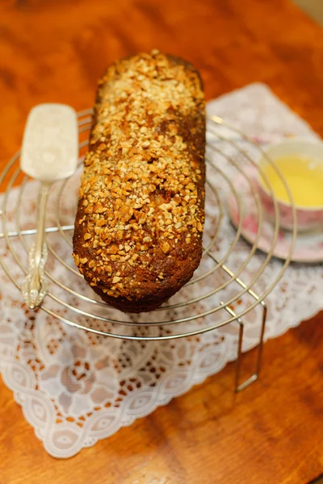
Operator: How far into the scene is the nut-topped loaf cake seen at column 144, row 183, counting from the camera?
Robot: Approximately 691 millimetres
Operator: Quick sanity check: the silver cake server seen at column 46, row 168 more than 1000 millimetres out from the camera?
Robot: No
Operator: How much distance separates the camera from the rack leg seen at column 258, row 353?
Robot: Approximately 730 millimetres
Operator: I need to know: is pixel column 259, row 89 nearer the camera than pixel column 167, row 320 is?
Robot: No
